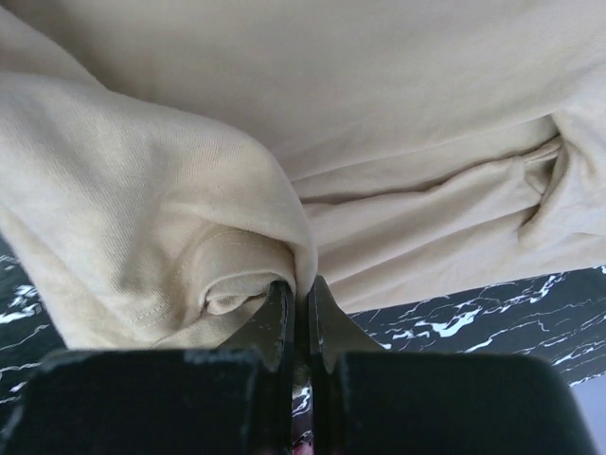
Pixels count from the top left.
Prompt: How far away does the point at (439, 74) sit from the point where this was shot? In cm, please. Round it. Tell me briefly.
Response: The camera is 16 centimeters from the point at (439, 74).

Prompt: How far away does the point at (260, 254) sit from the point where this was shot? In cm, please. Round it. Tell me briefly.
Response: It's roughly 13 centimeters from the lens.

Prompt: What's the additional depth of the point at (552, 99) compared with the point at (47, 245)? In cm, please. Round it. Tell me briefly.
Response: It's 5 centimeters deeper.

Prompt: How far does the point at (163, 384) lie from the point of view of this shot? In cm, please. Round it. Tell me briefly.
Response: About 3 centimeters from the camera.

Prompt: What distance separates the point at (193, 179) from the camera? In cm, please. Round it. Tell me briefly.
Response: 12 centimeters from the camera.

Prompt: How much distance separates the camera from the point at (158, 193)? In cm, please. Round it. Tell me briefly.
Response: About 12 centimeters from the camera.

